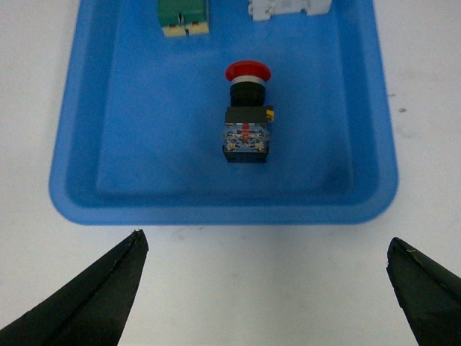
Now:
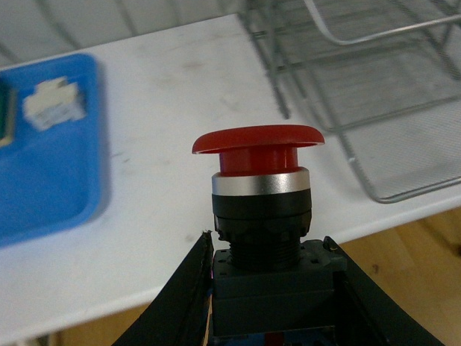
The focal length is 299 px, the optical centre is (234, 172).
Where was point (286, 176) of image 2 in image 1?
moved
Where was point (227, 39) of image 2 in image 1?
out of view
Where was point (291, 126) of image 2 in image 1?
moved
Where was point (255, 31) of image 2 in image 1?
out of view
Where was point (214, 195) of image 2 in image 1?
moved
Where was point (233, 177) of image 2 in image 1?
moved
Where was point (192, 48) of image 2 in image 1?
out of view
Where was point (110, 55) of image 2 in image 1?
out of view
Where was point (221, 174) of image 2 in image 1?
moved
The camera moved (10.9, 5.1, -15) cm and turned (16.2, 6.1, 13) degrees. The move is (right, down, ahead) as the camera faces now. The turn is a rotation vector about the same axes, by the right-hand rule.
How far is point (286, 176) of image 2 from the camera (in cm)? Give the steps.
Same point in image 1: it moved, so can't triangulate
Estimated depth: about 7.8 cm
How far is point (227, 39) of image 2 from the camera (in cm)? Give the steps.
Same point in image 1: out of view, so can't triangulate
Estimated depth: about 53.4 cm
